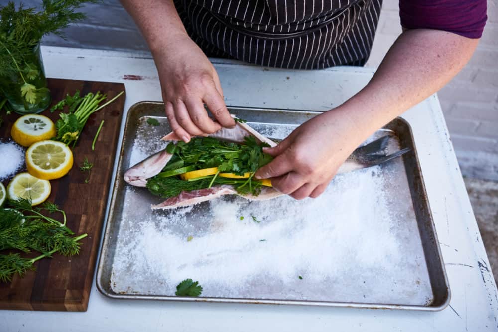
Q: 6 cm: is the fish seen at (238,136) wider than that?
A: Yes
Q: open gripper how much for the lemon slice seen at (49,160) (cm)?
A: A grasp on the lemon slice seen at (49,160) requires a jaw opening of about 6.6 cm.
Q: how big is the fish seen at (238,136) lengthwise
I need it in cm.
A: The longest side of the fish seen at (238,136) is approximately 41.2 cm.
Q: What's the span of the metal sheet pan along its longest direction (cm)?
A: End to end, the metal sheet pan spans about 46.5 cm.
